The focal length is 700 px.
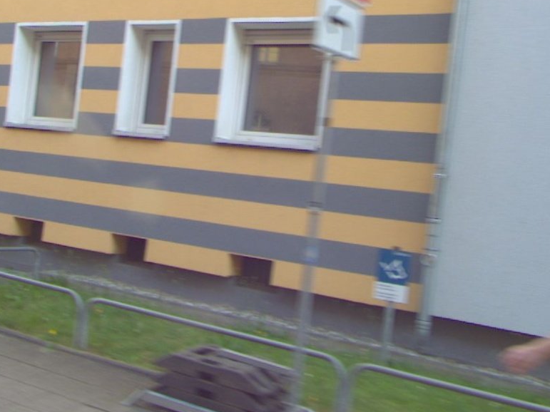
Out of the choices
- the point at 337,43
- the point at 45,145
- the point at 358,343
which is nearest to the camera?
the point at 337,43

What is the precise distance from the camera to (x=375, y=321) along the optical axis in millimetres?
7199

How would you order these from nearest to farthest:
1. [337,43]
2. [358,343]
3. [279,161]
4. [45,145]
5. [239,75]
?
[337,43]
[358,343]
[279,161]
[239,75]
[45,145]

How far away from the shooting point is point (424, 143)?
273 inches

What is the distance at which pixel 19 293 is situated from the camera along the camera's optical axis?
7.55m

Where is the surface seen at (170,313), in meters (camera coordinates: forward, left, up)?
(7.60, 1.15, -1.13)

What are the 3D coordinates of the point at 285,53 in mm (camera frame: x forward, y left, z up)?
(8100, -109, 1676)

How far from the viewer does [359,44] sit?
428 centimetres

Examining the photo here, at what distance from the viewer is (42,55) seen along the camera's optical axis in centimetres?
980

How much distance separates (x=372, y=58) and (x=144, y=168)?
2981mm

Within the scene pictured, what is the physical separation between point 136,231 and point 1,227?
7.50 feet

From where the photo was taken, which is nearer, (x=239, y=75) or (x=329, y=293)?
(x=329, y=293)

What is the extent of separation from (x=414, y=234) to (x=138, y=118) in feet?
12.7

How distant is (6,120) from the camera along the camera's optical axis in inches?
369

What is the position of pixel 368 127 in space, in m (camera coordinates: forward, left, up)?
(7.19, -0.93, 0.77)

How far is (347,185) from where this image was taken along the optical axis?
7.29m

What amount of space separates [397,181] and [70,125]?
4.67 metres

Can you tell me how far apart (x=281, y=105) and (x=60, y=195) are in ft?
10.4

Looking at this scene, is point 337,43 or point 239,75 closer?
point 337,43

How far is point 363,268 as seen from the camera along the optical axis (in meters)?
7.14

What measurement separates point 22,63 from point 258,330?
5152 millimetres

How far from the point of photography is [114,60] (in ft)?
28.3
